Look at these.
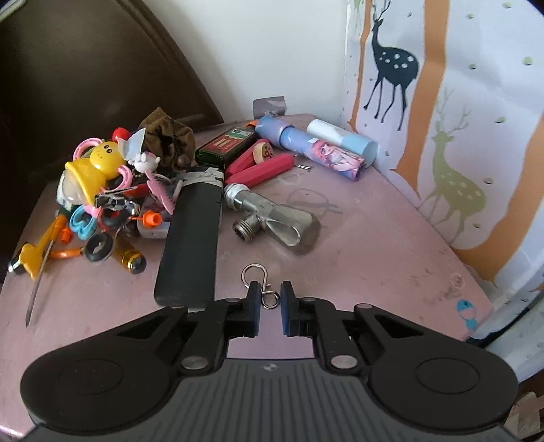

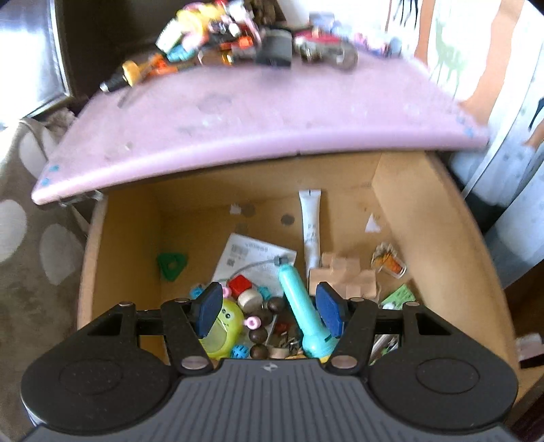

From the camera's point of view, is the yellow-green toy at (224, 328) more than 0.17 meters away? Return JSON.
{"answer": true}

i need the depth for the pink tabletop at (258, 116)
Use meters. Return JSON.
{"answer_m": 0.192}

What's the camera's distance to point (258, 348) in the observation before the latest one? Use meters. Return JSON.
{"answer_m": 0.145}

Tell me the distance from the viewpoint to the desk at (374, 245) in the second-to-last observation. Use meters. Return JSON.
{"answer_m": 0.201}

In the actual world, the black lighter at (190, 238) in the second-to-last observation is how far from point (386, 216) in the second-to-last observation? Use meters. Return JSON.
{"answer_m": 0.175}

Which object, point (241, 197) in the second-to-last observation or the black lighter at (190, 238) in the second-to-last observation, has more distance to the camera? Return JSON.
{"answer": "point (241, 197) in the second-to-last observation"}

